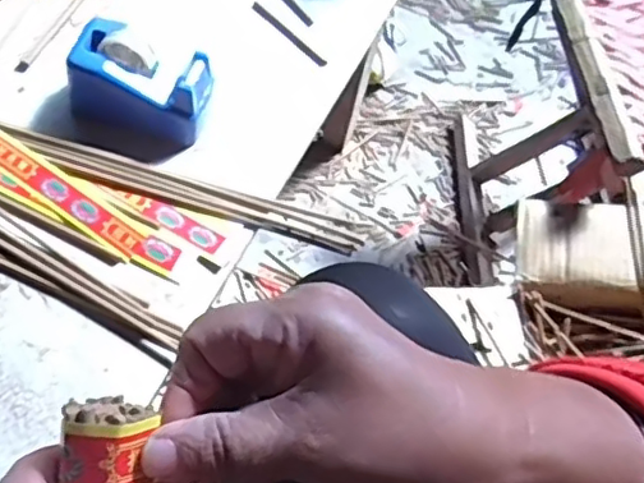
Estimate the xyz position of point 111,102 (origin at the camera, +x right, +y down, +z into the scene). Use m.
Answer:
(-0.148, -0.098, 0.502)

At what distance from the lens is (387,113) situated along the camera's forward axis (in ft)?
3.75

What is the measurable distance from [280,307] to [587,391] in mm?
123

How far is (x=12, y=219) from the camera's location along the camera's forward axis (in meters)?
0.46

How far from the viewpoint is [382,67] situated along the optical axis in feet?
3.83

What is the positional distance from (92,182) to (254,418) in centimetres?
31.3

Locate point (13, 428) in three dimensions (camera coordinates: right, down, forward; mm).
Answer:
(-180, 110, 398)

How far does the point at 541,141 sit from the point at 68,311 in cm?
76.6

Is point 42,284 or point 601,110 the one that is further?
point 601,110

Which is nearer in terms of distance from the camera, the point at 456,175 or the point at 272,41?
the point at 272,41

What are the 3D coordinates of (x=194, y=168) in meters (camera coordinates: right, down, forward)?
(-0.094, -0.054, 0.532)

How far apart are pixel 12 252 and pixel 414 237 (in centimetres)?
67.6

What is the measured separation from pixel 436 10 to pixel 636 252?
0.65 m

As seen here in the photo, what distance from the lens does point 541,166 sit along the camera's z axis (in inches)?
45.27

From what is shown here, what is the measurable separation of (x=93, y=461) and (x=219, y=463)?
0.04m

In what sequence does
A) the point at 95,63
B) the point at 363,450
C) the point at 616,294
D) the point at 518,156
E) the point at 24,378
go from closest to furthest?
the point at 363,450, the point at 24,378, the point at 95,63, the point at 616,294, the point at 518,156

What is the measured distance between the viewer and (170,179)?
0.50 meters

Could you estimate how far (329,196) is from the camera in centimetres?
105.6

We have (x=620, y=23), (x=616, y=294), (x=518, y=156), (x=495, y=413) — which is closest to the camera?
(x=495, y=413)

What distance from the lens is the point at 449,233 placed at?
1.05 m

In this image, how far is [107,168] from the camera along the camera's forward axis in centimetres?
49.3

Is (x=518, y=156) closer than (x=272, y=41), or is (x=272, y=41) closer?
(x=272, y=41)

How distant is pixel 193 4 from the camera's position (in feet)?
1.98
